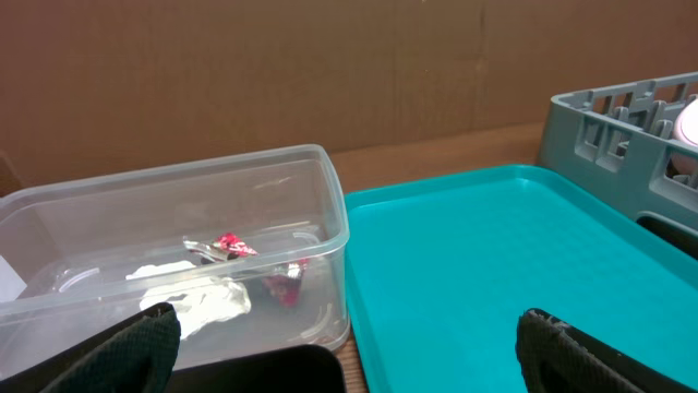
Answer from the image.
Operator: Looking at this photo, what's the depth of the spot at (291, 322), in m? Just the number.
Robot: 0.293
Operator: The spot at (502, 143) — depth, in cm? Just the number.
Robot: 59.1
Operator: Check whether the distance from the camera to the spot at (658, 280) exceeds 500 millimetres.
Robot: no
